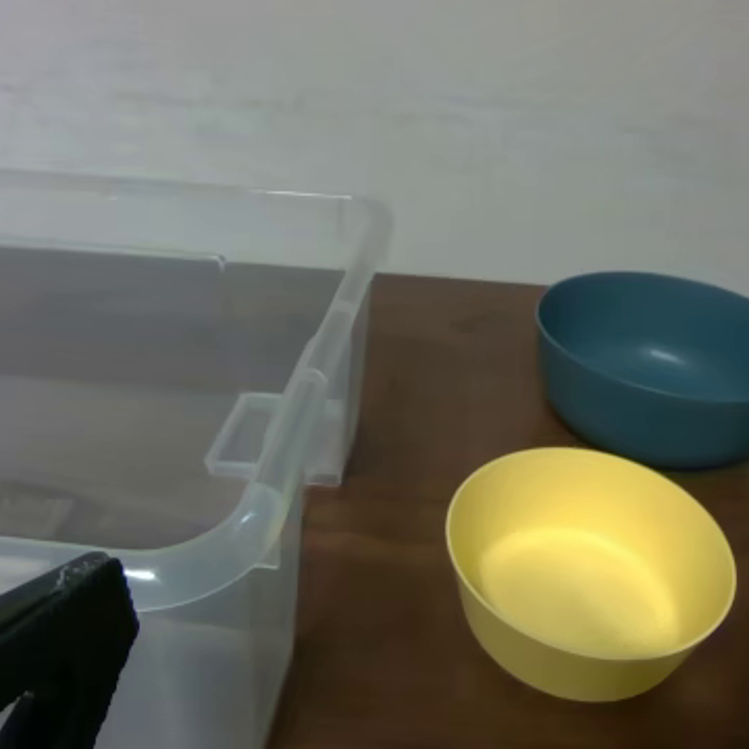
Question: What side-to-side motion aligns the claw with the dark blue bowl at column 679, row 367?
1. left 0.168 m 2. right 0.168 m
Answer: 2

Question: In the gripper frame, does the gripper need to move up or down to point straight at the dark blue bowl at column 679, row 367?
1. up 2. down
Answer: 2

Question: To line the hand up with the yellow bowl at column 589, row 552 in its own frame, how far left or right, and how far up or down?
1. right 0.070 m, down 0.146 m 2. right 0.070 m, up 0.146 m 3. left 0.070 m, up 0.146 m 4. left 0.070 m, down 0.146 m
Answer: 1

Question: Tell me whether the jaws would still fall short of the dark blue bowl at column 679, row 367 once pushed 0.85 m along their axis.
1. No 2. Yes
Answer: 1

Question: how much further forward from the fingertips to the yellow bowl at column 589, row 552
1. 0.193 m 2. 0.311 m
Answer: 1

